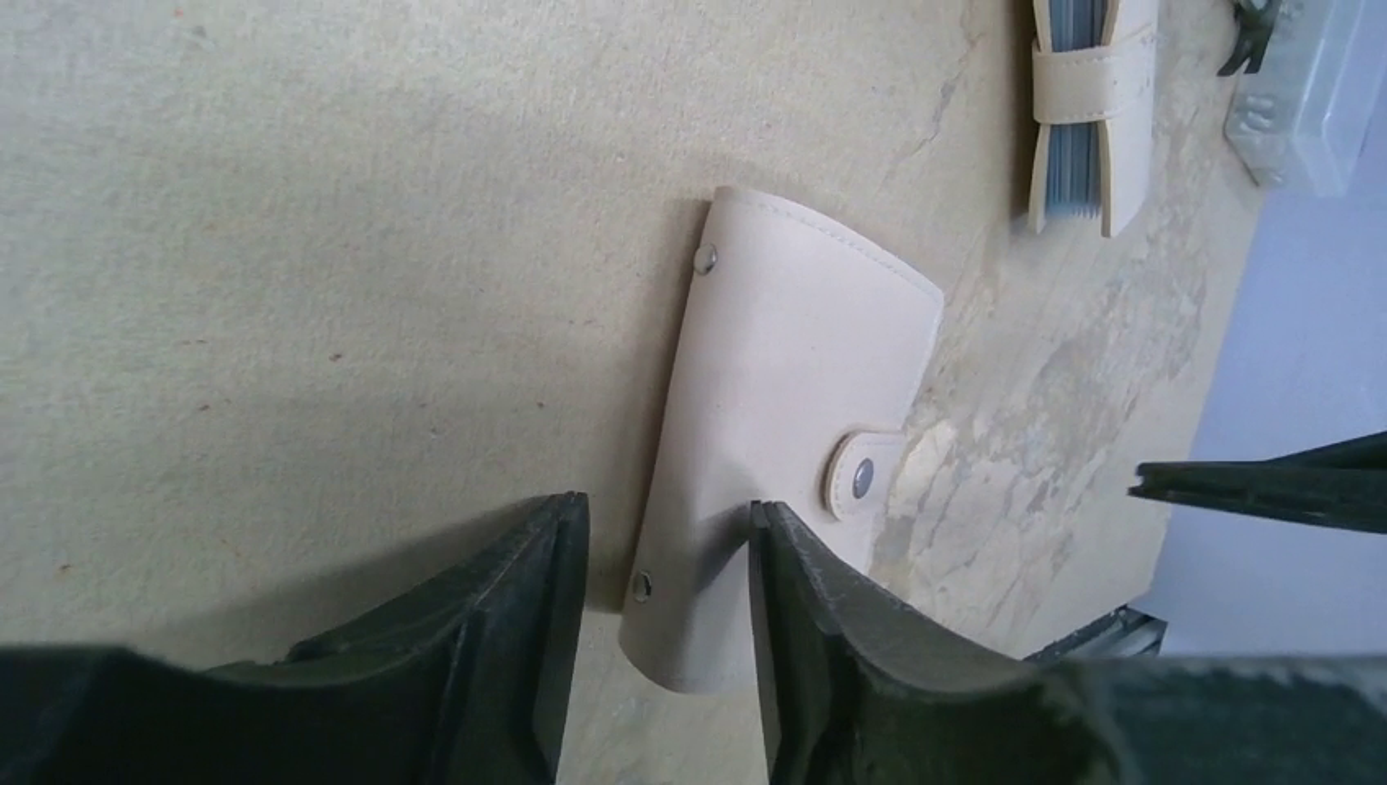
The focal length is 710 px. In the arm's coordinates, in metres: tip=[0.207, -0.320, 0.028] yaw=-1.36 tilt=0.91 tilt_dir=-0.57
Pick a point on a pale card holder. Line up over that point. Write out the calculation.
Pale card holder: pixel (812, 311)
Spot straight below the gripper: (667, 512)
Error right in the picture: about 0.033 m
Error up in the picture: about 0.040 m
Picture right, in the arm's axes = (cos(yaw), sin(yaw)) = (cos(-1.36), sin(-1.36)) = (0.209, -0.978)
Picture up, in the arm's axes = (-sin(yaw), cos(yaw)) = (0.978, 0.209)
Move = error right * picture right + error up * picture up = 0.033 * (0.209, -0.978) + 0.040 * (0.978, 0.209) = (0.046, -0.024) m
New position = tip + move = (0.207, -0.320) + (0.046, -0.024) = (0.253, -0.344) m
Length of the move = sqrt(0.046^2 + (-0.024)^2) = 0.052 m
Lined up before the move (within 0.02 m)? 0.052 >= 0.02, so no
